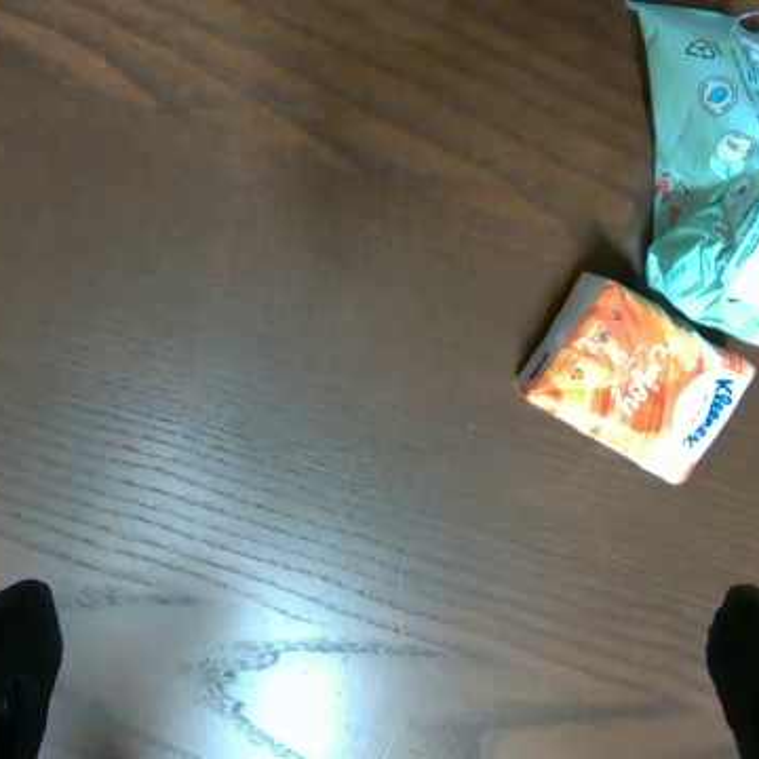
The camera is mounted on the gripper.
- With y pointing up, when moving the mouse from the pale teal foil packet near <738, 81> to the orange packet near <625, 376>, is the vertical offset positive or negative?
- Negative.
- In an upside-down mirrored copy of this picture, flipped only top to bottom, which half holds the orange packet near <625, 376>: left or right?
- Right.
